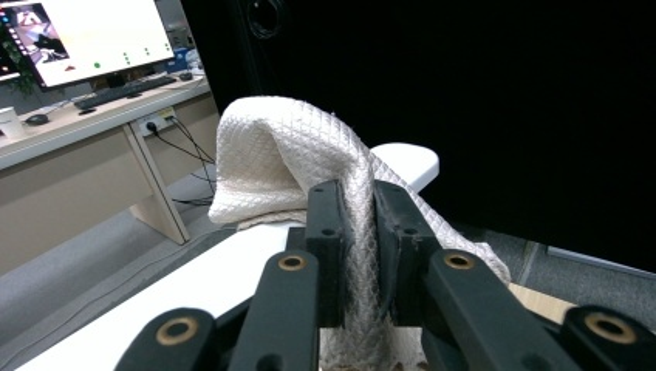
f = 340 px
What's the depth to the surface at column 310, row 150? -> 4.6 in, roughly.
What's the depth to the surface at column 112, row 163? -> 55.6 in, roughly.
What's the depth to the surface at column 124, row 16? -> 62.4 in, roughly.
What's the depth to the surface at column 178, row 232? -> 68.6 in, roughly.
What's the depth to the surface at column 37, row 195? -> 48.5 in, roughly.
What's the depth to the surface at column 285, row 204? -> 6.3 in, roughly.
